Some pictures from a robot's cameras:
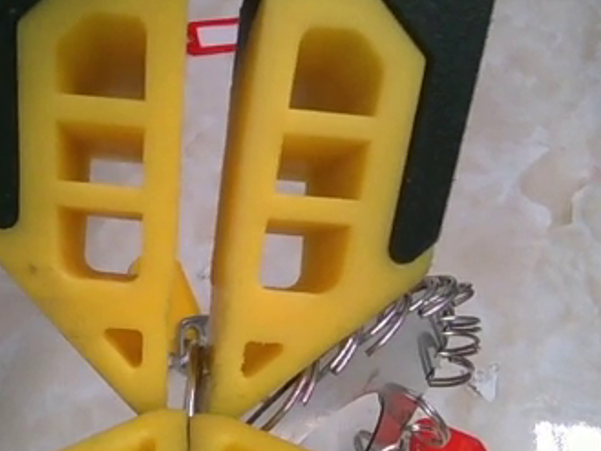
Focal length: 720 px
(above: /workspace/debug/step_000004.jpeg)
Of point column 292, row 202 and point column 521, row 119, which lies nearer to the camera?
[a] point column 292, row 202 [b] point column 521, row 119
[a]
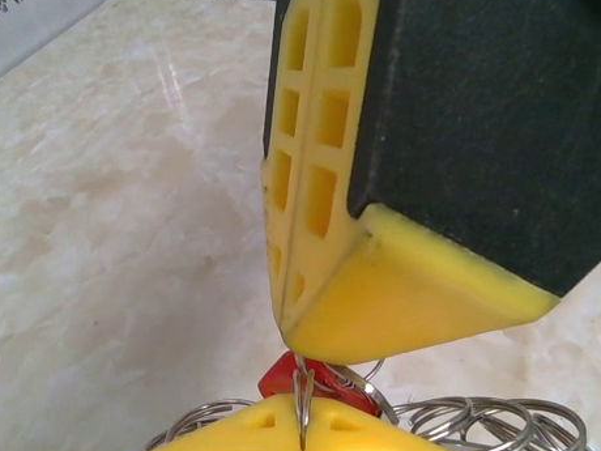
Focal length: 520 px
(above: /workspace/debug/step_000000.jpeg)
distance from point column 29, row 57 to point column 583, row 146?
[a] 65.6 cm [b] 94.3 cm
[a]
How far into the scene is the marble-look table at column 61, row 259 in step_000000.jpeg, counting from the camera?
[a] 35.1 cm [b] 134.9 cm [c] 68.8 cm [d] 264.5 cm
[a]
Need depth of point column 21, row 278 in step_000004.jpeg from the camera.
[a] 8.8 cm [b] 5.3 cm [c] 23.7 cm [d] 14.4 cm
[a]
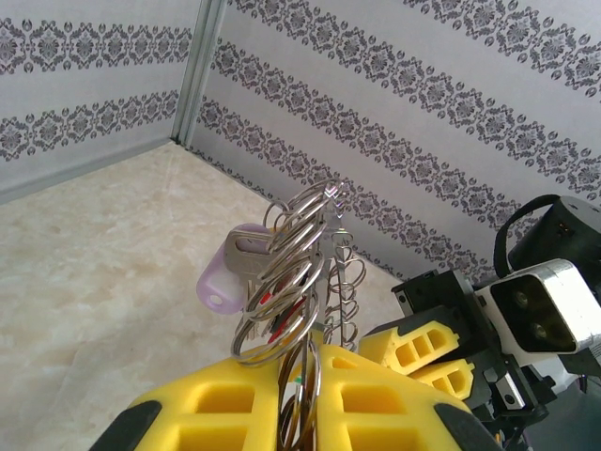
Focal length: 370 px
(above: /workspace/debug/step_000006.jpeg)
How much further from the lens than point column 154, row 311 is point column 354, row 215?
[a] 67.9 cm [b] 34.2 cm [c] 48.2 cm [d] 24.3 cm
[b]
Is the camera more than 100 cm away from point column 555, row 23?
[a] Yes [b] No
[b]
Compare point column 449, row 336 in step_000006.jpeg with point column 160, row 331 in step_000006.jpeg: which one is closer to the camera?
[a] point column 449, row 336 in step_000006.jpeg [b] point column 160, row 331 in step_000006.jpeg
[a]
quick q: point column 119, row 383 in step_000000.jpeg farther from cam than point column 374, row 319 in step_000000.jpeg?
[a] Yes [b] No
[a]
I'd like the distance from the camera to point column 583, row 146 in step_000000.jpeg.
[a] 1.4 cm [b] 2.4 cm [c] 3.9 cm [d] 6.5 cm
[d]
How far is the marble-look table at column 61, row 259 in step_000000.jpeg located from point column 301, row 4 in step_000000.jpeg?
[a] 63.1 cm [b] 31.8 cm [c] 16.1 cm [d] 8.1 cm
[b]
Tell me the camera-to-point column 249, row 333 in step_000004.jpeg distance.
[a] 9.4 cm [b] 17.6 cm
[a]
